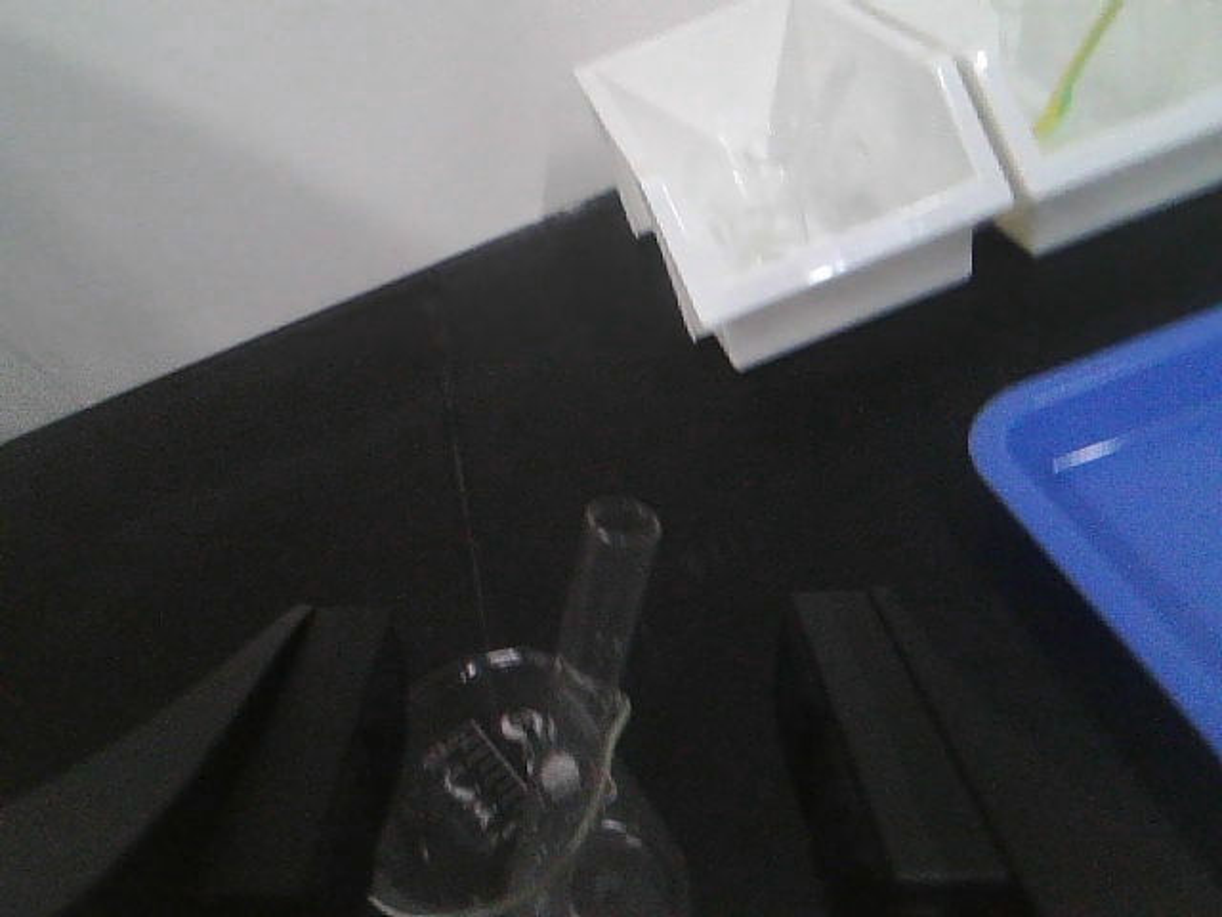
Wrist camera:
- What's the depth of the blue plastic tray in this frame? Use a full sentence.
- The picture puts the blue plastic tray at a depth of 0.381 metres.
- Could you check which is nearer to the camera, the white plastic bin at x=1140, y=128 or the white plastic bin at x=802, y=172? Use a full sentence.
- Out of the white plastic bin at x=1140, y=128 and the white plastic bin at x=802, y=172, closest to the camera is the white plastic bin at x=1140, y=128.
